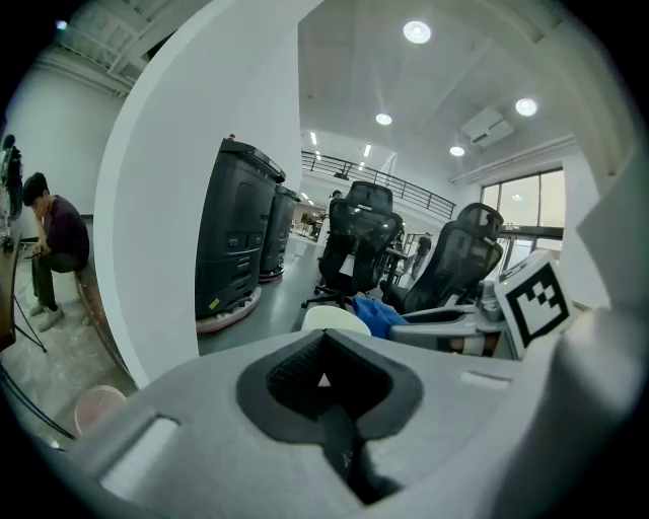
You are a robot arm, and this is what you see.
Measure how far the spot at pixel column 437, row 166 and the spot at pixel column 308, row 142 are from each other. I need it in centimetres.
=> 519 centimetres
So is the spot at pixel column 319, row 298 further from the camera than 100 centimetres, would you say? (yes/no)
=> yes
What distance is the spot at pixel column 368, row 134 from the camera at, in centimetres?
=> 455 centimetres
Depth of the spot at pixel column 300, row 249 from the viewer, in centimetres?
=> 401 centimetres
